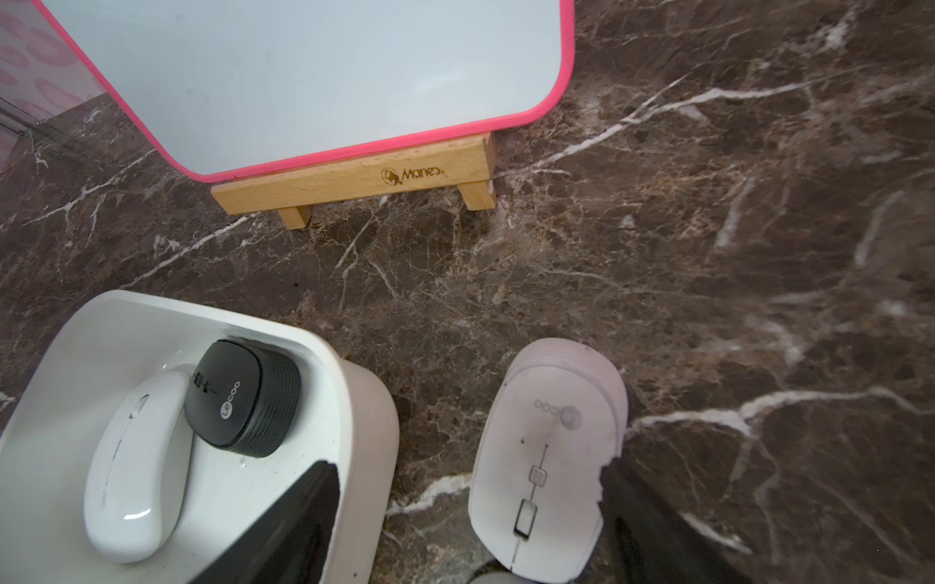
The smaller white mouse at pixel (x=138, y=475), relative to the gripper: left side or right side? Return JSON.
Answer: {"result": "left"}
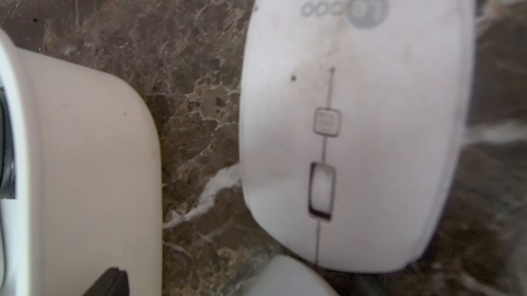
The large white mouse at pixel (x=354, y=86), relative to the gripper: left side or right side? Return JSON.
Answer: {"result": "right"}
